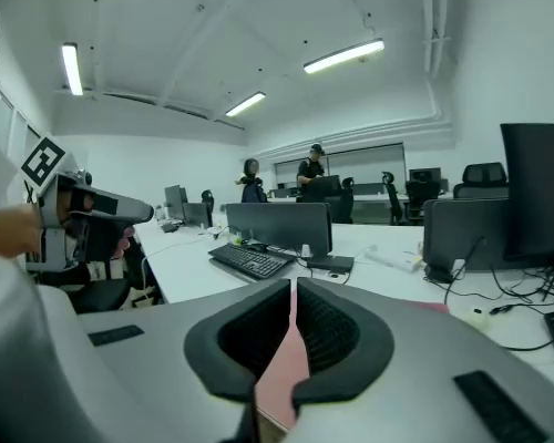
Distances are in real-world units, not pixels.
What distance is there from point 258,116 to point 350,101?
2738mm

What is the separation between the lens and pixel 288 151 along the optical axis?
3.958 metres

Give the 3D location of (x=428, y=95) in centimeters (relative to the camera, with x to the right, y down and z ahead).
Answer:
(260.2, -209.3, 168.8)

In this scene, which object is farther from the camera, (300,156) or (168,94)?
(300,156)

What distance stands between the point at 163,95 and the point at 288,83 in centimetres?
267.4

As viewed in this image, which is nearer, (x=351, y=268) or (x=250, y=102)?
(x=351, y=268)

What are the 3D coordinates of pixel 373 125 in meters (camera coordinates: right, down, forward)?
(1.662, -1.619, 2.283)

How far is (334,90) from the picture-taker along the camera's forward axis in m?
2.778

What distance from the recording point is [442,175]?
6.895ft

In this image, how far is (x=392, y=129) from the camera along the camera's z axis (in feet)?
7.209

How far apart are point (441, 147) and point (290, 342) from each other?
3.658 metres

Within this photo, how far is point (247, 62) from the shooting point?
2160 mm

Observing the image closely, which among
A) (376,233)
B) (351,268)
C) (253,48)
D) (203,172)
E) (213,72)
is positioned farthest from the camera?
(203,172)

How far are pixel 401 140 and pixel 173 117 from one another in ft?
16.970

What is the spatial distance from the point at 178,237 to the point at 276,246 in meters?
0.913

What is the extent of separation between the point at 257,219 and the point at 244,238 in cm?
21.3

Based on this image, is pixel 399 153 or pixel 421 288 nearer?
pixel 421 288

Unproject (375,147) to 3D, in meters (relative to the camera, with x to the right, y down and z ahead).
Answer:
(2.053, -1.507, 2.916)

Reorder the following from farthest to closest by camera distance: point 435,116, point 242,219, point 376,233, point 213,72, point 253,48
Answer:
point 213,72
point 253,48
point 435,116
point 242,219
point 376,233

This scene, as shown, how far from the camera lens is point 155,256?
0.929 meters

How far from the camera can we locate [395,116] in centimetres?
221.8

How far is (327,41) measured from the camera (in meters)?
1.611

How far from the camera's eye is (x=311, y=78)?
8.409ft
